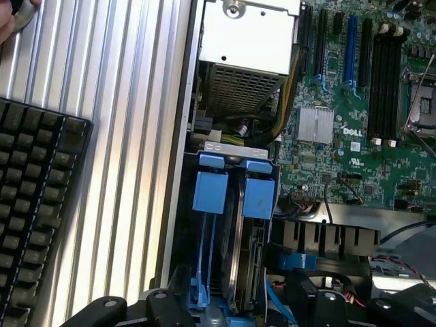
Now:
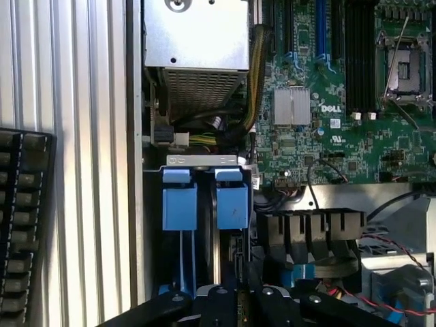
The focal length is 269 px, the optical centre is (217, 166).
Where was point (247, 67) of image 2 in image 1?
[287, 73]
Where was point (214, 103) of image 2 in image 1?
[246, 108]
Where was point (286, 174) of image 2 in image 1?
[303, 187]
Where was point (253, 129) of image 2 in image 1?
[279, 139]
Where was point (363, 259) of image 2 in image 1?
[374, 278]
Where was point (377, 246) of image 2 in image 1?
[388, 269]
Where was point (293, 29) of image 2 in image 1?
[324, 55]
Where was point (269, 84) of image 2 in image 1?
[296, 101]
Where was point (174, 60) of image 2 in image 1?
[225, 58]
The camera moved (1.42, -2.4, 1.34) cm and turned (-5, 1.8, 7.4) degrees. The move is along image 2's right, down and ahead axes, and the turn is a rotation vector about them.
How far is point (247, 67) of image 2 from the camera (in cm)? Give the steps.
In image 1: (287, 73)
Lens distortion: small
Without the rotation = (287, 73) rotated by (5, -1.8, -7.4) degrees = (266, 39)
Shift in y = 39 - 67 = -28 px
Pixels from centre = 39 - 166 = -127 px
Depth = (focal length × move down - pixels from centre × move ahead) / shift = (269 × (-2.4) - (-127) × 1.34) / (-28) = (-645.6 - (-170.18)) / (-28) = -475.42 / (-28) = 17.0 cm
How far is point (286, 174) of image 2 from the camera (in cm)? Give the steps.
In image 1: (303, 187)
Lens distortion: small
Without the rotation = (303, 187) rotated by (5, -1.8, -7.4) degrees = (294, 153)
Shift in y = 153 - 174 = -21 px
Pixels from centre = 153 - 166 = -13 px
Depth = (focal length × move down - pixels from centre × move ahead) / shift = (269 × (-2.4) - (-13) × 1.34) / (-21) = (-645.6 - (-17.42)) / (-21) = -628.18 / (-21) = 29.9 cm
